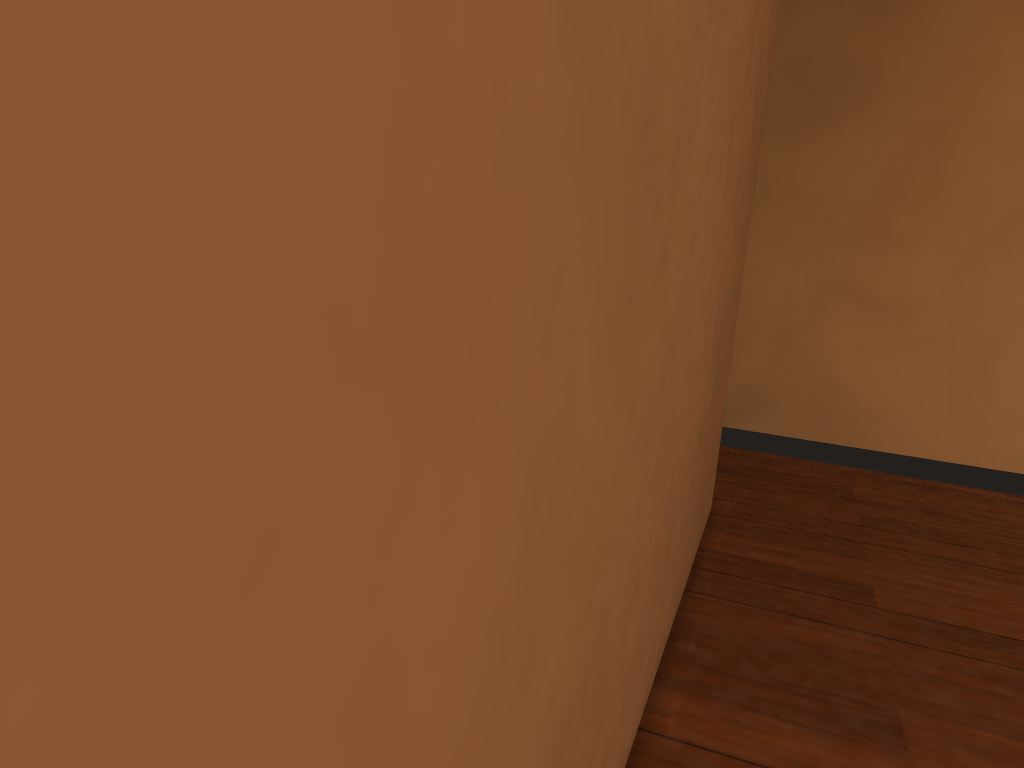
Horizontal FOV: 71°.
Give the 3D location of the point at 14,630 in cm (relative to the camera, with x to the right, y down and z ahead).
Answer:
(-10.0, 4.9, 14.5)

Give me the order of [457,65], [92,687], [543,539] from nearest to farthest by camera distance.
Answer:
[92,687]
[457,65]
[543,539]

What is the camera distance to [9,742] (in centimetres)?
14.8

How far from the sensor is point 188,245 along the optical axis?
0.173 meters

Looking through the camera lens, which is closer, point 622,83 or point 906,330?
point 622,83

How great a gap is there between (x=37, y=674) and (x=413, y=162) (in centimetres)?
19.2

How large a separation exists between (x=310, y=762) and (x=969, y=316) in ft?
10.045

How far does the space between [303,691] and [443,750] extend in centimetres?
16.2

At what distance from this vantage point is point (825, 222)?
2.833 metres

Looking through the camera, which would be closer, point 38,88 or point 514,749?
point 38,88

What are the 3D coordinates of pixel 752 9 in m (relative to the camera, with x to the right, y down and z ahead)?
(0.421, -0.656, 1.267)

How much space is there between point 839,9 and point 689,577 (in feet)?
7.307

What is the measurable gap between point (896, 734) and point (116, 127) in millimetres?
1458

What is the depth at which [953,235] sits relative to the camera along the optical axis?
105.71 inches

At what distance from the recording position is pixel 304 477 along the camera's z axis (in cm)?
23.0

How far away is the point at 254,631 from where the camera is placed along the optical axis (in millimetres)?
217

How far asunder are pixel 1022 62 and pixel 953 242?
63.1cm

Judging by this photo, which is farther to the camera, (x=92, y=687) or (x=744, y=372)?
(x=744, y=372)

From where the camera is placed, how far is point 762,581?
68.60 inches

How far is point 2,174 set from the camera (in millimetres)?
131

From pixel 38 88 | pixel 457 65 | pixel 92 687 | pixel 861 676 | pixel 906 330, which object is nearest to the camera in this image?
pixel 38 88

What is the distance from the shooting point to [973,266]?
2.680 metres

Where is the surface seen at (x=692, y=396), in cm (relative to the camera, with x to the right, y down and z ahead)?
(31.3, 2.2, 125.5)
